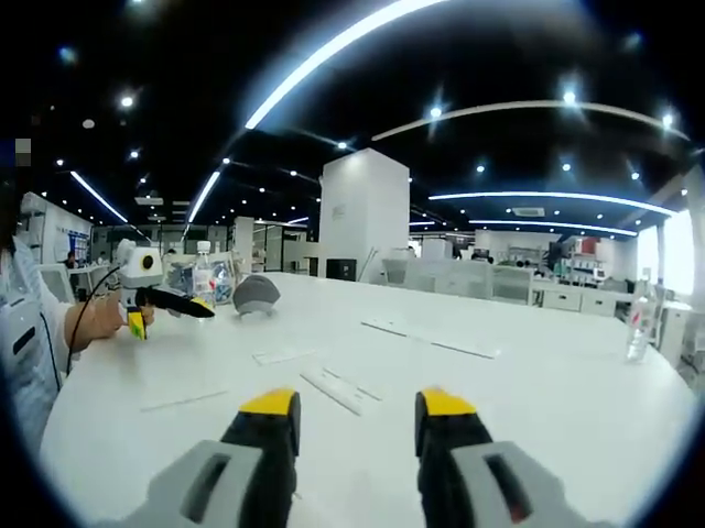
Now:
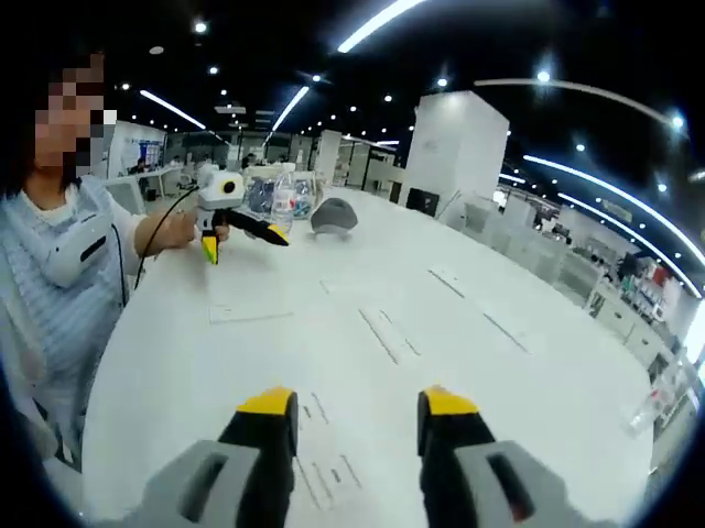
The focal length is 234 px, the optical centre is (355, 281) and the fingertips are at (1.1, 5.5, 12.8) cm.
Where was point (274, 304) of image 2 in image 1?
[207, 384]
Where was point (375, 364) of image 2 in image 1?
[332, 421]
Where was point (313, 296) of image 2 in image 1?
[247, 371]
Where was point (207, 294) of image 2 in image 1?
[138, 383]
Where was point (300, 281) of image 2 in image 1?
[231, 358]
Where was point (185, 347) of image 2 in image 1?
[119, 436]
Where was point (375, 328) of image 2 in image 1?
[322, 387]
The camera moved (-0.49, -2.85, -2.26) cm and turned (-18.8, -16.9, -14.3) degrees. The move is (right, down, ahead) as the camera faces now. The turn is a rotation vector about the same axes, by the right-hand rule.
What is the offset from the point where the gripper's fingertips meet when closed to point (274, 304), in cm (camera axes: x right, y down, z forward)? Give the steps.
Match in image 1: (207, 384)
Lens distortion: too large to triangulate
Depth ≈ 29.3 cm
Right of the camera ≈ -10.6 cm
Down from the camera ≈ 2.9 cm
From the fingertips = (right, down, depth) − fingertips = (-10.6, 2.9, 29.3) − (1.1, 5.5, 12.8) = (-11.7, -2.6, 16.5) cm
Between the fingers? no
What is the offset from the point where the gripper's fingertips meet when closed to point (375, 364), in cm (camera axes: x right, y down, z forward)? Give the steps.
Match in image 1: (332, 421)
Lens distortion: too large to triangulate
Depth ≈ 23.6 cm
Right of the camera ≈ 2.1 cm
Down from the camera ≈ 8.8 cm
From the fingertips = (right, down, depth) − fingertips = (2.1, 8.8, 23.6) − (1.1, 5.5, 12.8) = (1.0, 3.3, 10.8) cm
Between the fingers? no
